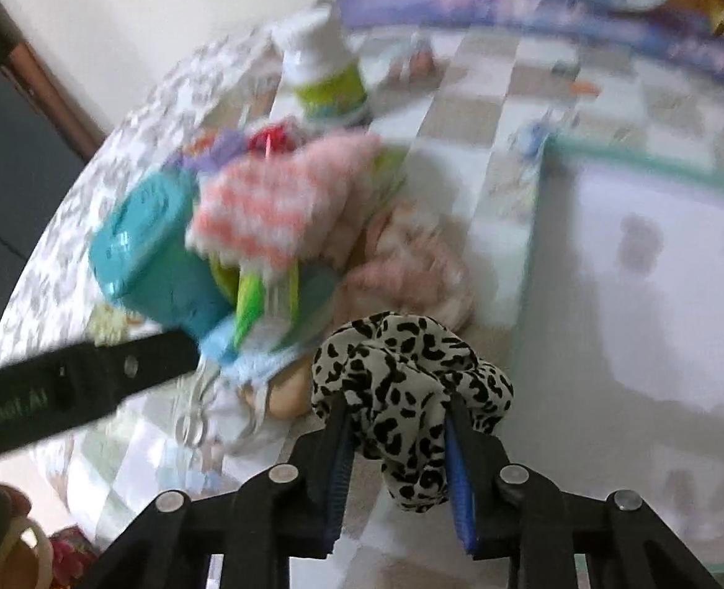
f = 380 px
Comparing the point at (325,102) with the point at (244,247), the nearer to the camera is the point at (244,247).
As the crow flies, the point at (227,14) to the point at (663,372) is 81.2 cm.
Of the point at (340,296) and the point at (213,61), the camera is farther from the point at (213,61).
